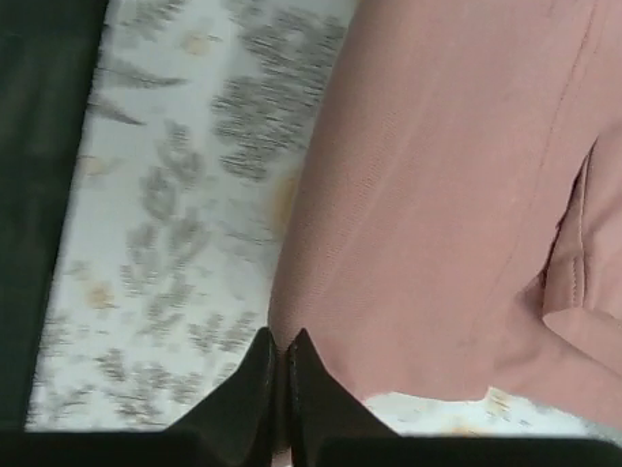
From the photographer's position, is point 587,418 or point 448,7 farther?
point 587,418

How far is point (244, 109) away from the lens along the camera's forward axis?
253mm

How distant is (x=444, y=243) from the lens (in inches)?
10.30

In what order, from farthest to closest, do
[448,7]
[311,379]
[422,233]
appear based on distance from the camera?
[422,233] > [448,7] > [311,379]

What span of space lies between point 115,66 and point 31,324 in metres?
0.130

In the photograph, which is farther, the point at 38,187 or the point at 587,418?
the point at 587,418

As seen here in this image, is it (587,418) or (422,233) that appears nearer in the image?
(422,233)

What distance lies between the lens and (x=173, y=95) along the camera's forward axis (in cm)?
24.7

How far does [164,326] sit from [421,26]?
181 mm

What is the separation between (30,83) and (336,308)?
0.171 meters

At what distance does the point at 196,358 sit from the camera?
0.269m

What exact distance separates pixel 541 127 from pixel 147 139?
0.186 metres

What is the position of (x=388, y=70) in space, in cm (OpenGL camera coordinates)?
(3.1, 6.6, -22.5)

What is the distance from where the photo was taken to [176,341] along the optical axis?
266 millimetres

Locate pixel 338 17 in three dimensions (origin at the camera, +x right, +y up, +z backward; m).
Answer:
(0.012, 0.099, -0.254)

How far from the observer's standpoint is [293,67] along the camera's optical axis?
0.832 ft

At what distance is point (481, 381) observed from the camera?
284mm

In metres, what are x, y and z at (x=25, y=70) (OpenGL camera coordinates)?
(-0.127, 0.072, -0.236)

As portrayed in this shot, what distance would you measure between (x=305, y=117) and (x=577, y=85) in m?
0.129

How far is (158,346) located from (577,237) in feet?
0.709

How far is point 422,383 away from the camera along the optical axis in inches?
10.82

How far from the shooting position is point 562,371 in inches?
11.35

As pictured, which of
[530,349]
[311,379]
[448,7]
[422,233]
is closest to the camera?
[311,379]
